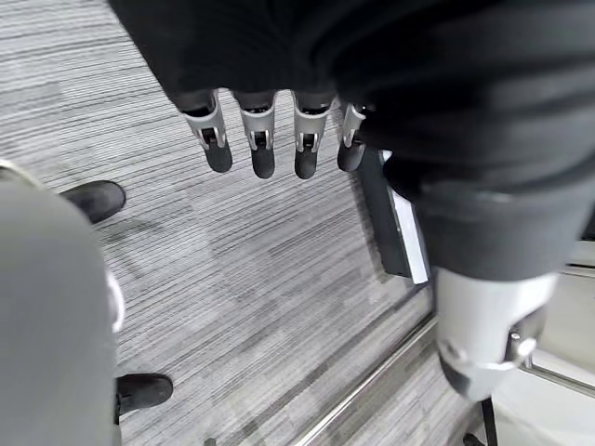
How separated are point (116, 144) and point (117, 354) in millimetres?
380

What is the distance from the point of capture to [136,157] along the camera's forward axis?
523 mm

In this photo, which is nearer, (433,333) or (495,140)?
(495,140)

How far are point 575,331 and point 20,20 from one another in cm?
150.2

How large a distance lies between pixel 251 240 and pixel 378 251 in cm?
39.7

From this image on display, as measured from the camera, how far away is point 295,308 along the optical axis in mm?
730

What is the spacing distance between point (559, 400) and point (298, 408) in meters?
0.974

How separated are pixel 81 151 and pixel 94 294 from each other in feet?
1.590

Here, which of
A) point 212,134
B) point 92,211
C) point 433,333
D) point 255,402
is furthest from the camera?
point 433,333

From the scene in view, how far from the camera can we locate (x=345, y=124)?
0.125 metres

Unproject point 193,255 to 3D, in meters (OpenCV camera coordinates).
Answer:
(-0.223, 0.030, 0.592)

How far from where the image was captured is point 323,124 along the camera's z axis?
0.141 m

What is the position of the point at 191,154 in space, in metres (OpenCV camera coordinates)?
(-0.219, -0.167, 0.568)

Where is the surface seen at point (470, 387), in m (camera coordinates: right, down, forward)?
(0.036, 0.032, 0.064)

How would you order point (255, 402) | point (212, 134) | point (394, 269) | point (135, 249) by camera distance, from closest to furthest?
point (212, 134), point (135, 249), point (255, 402), point (394, 269)

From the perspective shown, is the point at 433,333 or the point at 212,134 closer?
the point at 212,134

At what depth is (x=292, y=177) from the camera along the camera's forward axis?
0.684 m

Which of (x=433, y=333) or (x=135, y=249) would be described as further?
(x=433, y=333)

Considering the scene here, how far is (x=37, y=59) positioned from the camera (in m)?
0.443

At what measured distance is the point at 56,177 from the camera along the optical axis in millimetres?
471

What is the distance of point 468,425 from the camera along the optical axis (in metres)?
1.210

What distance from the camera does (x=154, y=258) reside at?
557mm

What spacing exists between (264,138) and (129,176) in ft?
1.533
